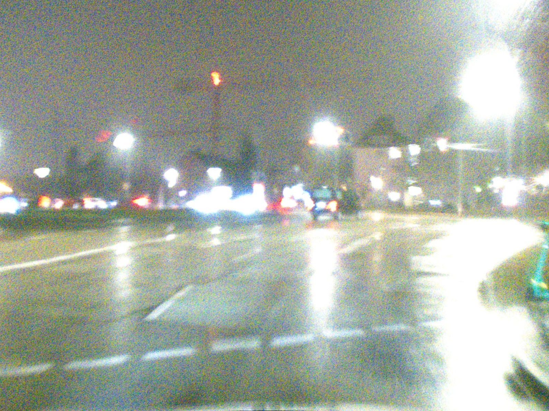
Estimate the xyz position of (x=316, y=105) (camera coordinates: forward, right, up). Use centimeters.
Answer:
(4560, 345, 784)

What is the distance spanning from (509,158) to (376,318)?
43.4 metres

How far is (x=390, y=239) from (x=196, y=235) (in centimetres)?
676

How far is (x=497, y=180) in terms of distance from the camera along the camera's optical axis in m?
46.7

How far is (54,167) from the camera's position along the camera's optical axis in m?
27.4

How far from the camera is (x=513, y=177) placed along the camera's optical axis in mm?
46301

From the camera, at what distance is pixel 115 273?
1060cm

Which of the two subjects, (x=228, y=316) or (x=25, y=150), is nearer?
(x=228, y=316)

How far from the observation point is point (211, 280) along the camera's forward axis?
32.5ft

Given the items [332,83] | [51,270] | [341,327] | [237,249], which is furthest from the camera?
[332,83]

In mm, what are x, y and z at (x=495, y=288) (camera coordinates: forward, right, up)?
(8852, 3514, -1250)

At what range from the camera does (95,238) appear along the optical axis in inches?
723

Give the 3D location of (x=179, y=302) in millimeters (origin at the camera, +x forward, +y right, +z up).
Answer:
(7775, -1337, -1307)

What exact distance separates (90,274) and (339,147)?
3703cm

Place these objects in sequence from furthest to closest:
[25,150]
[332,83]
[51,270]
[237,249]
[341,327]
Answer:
1. [332,83]
2. [25,150]
3. [237,249]
4. [51,270]
5. [341,327]

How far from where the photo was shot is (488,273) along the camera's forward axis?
10.7 meters

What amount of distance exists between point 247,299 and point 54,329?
9.29 feet

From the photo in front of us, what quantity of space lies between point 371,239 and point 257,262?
716 cm

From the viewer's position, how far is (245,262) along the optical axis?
41.3ft

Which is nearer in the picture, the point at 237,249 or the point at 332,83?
the point at 237,249

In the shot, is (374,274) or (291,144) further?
(291,144)

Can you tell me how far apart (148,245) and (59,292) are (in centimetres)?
810

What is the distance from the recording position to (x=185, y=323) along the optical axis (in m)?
6.65
